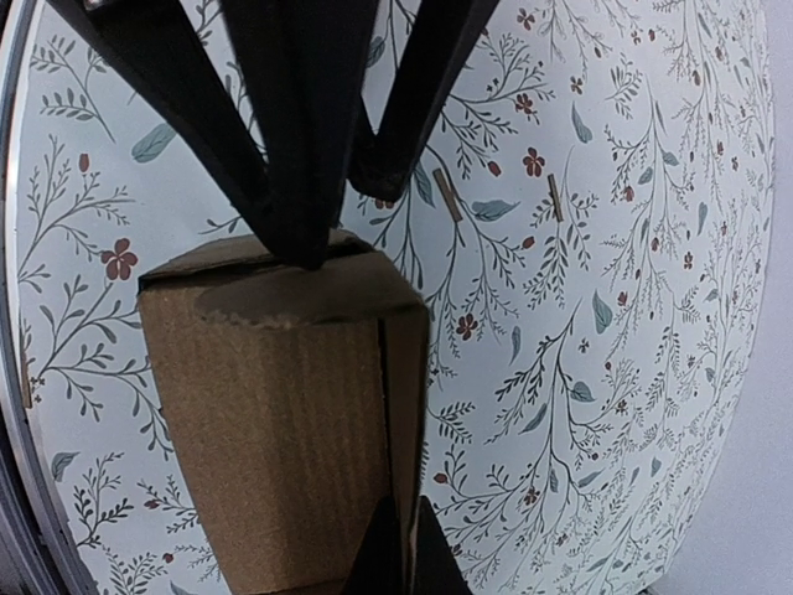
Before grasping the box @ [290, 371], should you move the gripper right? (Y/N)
N

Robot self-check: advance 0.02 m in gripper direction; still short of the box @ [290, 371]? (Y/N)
N

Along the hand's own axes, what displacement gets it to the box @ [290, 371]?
left 0.024 m, up 0.036 m, forward 0.009 m

